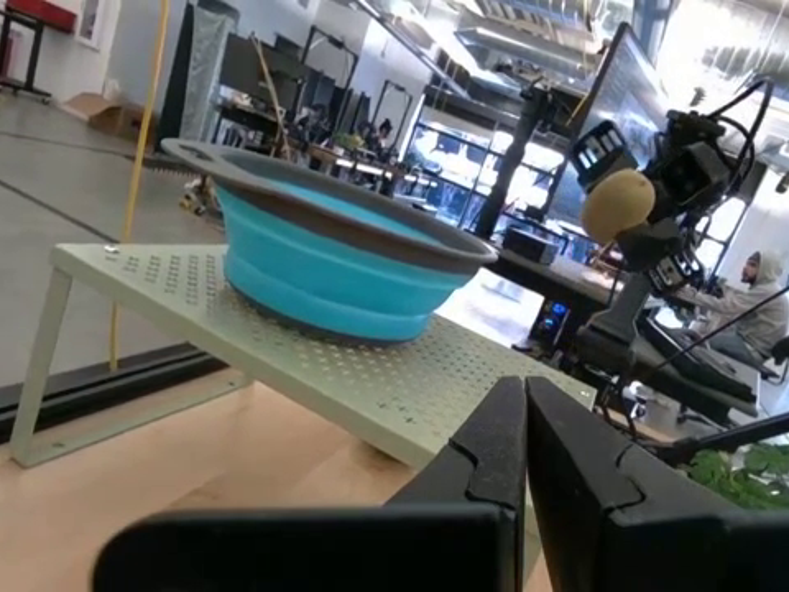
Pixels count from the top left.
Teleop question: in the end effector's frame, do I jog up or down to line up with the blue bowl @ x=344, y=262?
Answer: Down
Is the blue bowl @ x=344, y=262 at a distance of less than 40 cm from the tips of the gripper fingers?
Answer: Yes
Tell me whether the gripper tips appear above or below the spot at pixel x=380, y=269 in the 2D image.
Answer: Below
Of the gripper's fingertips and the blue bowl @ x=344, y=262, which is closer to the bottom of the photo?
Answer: The gripper's fingertips
